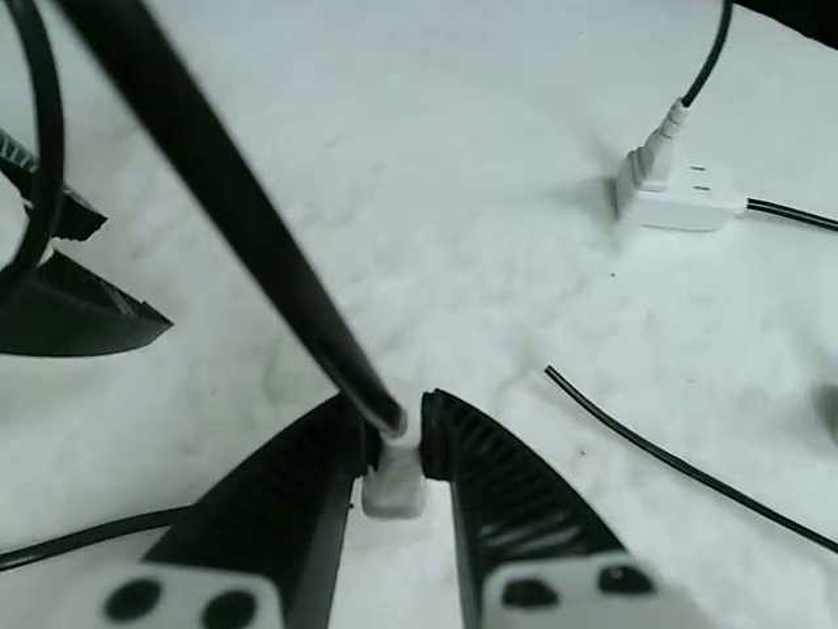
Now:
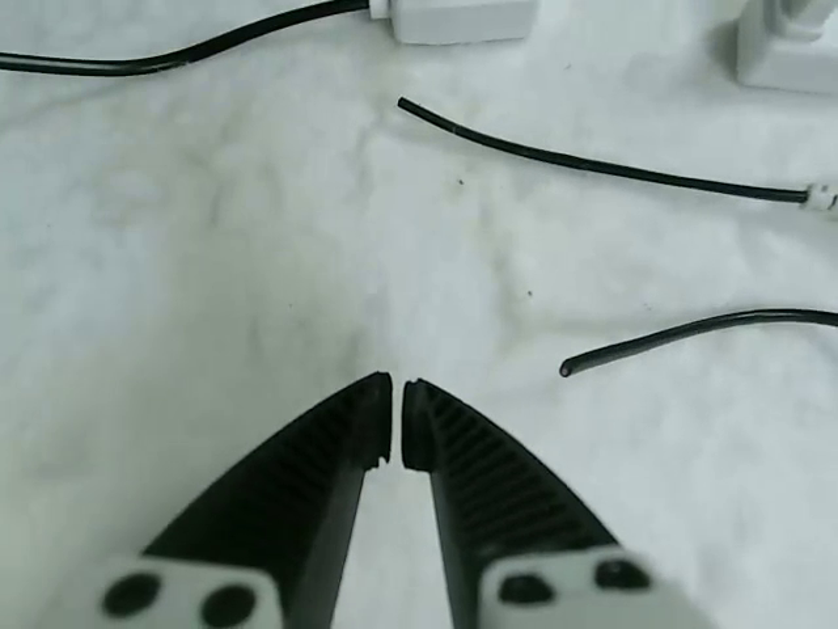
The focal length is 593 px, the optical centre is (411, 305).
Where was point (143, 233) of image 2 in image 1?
[299, 404]
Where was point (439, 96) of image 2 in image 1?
[577, 370]
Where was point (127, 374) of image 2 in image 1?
hidden
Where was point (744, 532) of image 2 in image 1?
out of view
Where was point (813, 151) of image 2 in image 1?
out of view
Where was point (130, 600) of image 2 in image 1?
on the gripper
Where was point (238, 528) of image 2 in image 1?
on the gripper
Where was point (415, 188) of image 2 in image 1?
[541, 443]
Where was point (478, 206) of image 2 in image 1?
[593, 478]
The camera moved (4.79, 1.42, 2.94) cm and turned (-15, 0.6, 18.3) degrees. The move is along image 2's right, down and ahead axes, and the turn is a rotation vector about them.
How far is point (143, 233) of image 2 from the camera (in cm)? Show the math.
In image 1: (299, 404)
Lens distortion: small
Corrected for the turn = (299, 404) rotated by (15, -0.6, -18.3) degrees = (306, 281)
Parallax in x = 306 - 143 = 163 px
Pixels from centre = 306 - 411 = -105 px
Depth = (focal length * move right - pixels from centre * move ahead) / parallax = (593 * 4.79 - (-105) * 2.94) / 163 = (2840.47 - (-308.7)) / 163 = 3149.17 / 163 = 19.3 cm
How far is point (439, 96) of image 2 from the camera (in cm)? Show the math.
In image 1: (577, 370)
Lens distortion: small
Corrected for the turn = (577, 370) rotated by (15, -0.6, -18.3) degrees = (560, 161)
Parallax in x = 560 - 439 = 121 px
Pixels from centre = 560 - 411 = 149 px
Depth = (focal length * move right - pixels from centre * move ahead) / parallax = (593 * 4.79 - 149 * 2.94) / 121 = (2840.47 - 438.06) / 121 = 2402.41 / 121 = 19.9 cm
